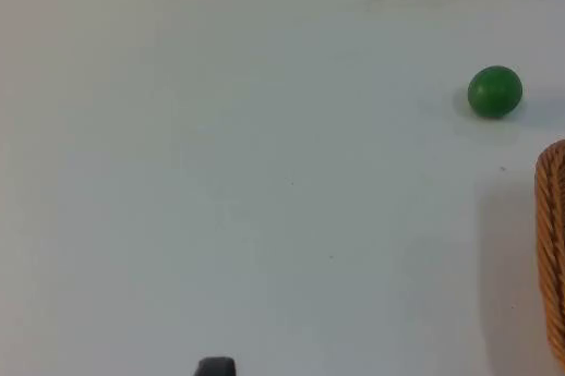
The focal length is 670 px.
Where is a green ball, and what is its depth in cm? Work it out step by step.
Pixel: (495, 91)
Opposite edges: (476, 74), (513, 111)
Size in pixels = sqrt((513 - 476)^2 + (111 - 74)^2) = 52 px
Actual size: about 4.6 cm
Distance = focal length * actual size / size in pixels = 670 * 4.6 / 52 = 59.3 cm
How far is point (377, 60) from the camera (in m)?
0.662
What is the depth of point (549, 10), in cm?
71.9
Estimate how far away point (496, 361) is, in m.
0.441
